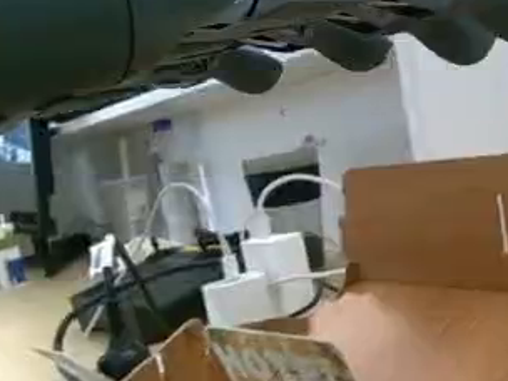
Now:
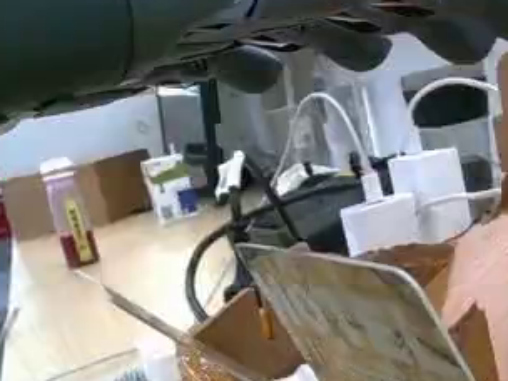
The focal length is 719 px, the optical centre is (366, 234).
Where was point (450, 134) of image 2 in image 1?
[288, 214]
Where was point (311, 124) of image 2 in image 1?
[147, 195]
